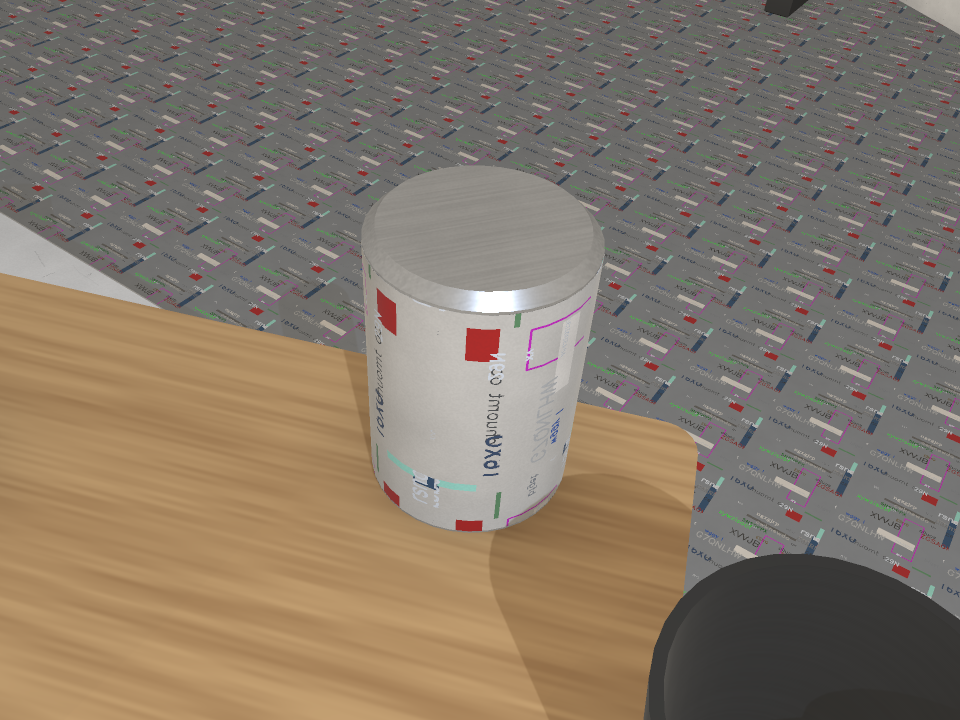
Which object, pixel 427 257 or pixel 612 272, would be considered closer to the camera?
pixel 427 257

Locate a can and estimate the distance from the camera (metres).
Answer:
[476,341], 0.245 metres

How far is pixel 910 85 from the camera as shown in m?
2.736

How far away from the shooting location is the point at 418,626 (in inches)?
11.21

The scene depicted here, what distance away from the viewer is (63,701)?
261 millimetres

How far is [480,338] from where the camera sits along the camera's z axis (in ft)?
0.802

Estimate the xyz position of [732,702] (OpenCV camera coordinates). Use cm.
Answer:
(6.6, 8.9, 22.6)

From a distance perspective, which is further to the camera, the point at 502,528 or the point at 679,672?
the point at 502,528

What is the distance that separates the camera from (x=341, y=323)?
1.772m

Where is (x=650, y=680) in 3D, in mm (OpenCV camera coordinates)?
(34, 64, 173)

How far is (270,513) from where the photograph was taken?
0.314 metres

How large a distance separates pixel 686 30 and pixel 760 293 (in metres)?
1.426

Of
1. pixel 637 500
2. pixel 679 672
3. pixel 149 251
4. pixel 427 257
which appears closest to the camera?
pixel 679 672

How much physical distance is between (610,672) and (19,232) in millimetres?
349

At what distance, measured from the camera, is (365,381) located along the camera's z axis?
0.365m

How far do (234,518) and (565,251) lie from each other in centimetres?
15.5

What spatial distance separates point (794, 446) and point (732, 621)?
1.485 metres

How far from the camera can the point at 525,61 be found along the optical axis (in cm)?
271.4
